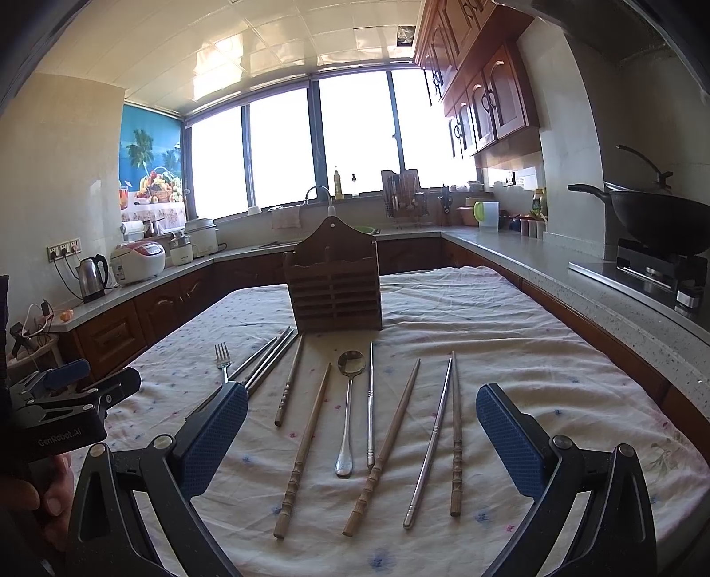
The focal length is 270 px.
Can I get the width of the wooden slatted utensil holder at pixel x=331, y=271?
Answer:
146 mm
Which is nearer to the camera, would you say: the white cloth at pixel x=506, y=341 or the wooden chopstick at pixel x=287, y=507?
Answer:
the wooden chopstick
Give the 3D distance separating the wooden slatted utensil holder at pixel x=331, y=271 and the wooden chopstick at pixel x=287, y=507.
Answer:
325 mm
